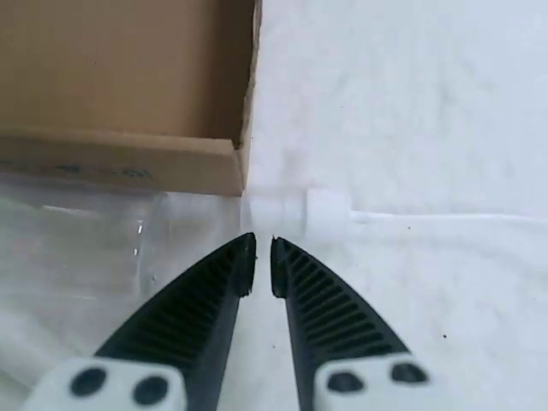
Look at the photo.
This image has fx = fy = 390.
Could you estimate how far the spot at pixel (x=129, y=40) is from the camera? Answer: 7.3 inches
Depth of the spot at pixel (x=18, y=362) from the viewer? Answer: 5.9 inches
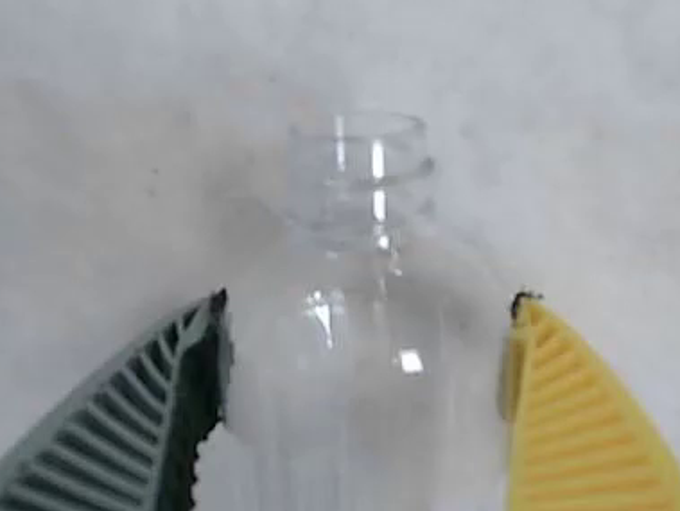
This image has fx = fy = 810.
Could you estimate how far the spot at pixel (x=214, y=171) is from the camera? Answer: 5.2 inches
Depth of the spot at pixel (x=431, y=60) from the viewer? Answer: 4.9 inches
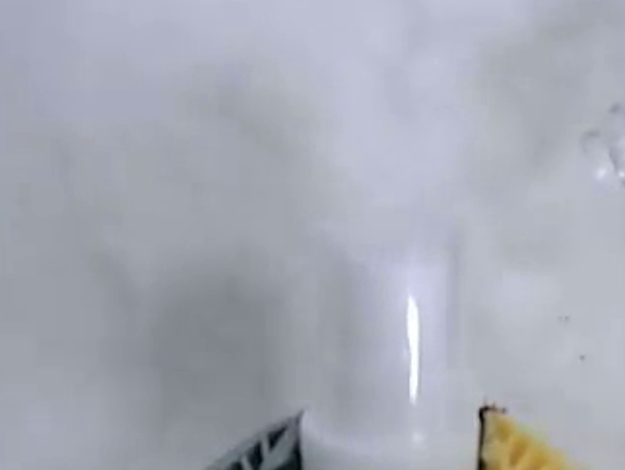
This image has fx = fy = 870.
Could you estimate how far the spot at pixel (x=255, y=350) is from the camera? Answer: 5.8 inches
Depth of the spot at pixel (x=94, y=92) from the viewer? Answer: 6.0 inches
